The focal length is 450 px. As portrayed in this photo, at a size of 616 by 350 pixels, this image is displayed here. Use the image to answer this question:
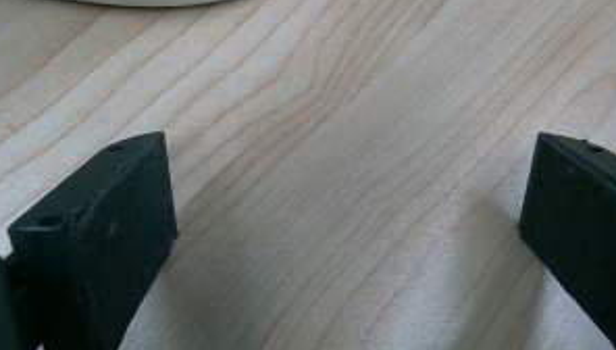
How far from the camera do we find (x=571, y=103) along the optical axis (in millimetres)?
114

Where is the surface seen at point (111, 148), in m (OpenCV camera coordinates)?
(-0.036, -0.005, 0.085)

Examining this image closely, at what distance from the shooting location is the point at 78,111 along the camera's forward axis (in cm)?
11.5

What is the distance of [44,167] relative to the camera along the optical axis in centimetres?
10.9

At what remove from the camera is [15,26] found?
0.126m

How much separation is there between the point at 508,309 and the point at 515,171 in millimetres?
33

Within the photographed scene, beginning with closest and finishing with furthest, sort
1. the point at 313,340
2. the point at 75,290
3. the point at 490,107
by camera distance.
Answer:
the point at 75,290, the point at 313,340, the point at 490,107

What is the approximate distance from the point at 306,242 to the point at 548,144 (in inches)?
2.06

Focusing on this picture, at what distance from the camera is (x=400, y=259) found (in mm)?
99

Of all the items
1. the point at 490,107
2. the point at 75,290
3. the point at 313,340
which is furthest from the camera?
the point at 490,107

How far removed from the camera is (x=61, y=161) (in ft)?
0.359

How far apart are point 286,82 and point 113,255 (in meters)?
0.065

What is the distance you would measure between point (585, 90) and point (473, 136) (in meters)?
0.035

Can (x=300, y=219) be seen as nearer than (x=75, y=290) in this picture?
No

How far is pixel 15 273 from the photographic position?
0.064 meters

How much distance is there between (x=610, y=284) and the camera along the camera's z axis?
67mm

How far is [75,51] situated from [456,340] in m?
0.119

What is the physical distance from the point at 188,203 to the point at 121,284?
34 mm

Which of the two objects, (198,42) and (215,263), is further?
(198,42)

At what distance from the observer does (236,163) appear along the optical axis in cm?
10.9

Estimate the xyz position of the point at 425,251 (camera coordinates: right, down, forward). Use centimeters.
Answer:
(2.6, 1.7, 9.9)

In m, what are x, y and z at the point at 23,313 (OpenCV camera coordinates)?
(-0.038, 0.019, 0.061)

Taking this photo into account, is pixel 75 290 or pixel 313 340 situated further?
pixel 313 340
